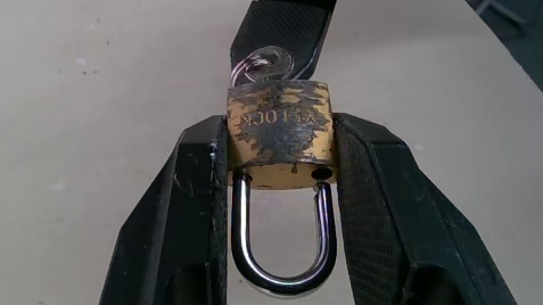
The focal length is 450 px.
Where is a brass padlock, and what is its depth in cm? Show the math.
Position in the image: (278, 118)
Edge pixels: (278, 81), (284, 188)
Size in the image = sqrt((284 - 278)**2 + (188 - 81)**2) = 107 px
Real size ~ 2.4 cm
Depth = focal length * real size / size in the image = 450 * 2.4 / 107 = 10.1 cm
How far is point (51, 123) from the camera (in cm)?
24.5
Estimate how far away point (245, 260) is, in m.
0.09
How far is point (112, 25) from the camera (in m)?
0.31
